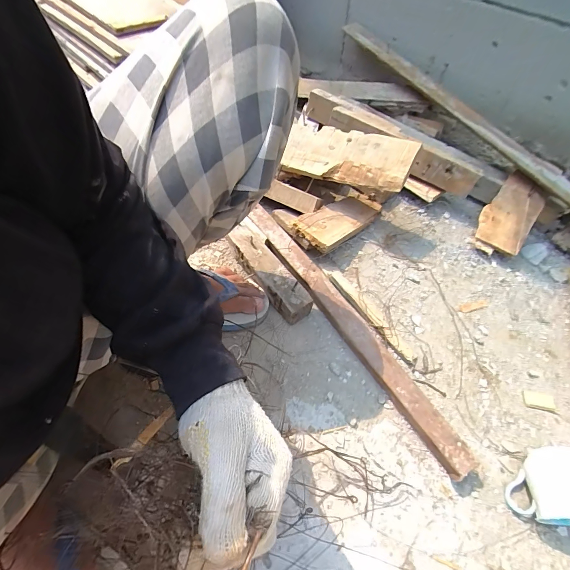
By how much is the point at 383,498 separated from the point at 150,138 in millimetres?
473

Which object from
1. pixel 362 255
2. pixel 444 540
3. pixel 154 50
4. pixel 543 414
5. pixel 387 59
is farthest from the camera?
pixel 387 59

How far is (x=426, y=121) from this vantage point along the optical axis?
709 mm

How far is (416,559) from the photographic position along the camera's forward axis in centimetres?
36.8

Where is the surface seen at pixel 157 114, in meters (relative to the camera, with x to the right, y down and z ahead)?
(-0.108, -0.145, 0.272)

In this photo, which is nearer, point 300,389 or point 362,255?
point 300,389

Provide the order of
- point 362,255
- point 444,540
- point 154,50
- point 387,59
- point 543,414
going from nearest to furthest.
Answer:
point 154,50 → point 444,540 → point 543,414 → point 362,255 → point 387,59

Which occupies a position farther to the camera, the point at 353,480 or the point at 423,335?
the point at 423,335

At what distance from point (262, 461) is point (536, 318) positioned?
0.558m

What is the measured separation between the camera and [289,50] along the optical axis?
0.283 m

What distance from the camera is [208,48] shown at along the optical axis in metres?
0.257

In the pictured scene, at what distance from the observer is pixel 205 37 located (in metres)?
0.257

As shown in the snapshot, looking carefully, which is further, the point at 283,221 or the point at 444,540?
the point at 283,221

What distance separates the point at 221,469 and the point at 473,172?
64.3 centimetres

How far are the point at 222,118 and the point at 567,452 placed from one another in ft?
1.732

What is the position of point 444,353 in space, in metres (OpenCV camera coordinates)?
(0.253, 0.109, 0.510)

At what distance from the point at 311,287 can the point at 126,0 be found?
1.260 m

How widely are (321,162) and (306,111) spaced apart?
0.251 m

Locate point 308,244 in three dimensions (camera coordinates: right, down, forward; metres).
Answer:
(0.043, -0.073, 0.582)

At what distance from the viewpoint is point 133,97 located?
276 mm

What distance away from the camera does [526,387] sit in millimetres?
482

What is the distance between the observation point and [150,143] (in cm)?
27.3

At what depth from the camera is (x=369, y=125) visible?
2.141 ft
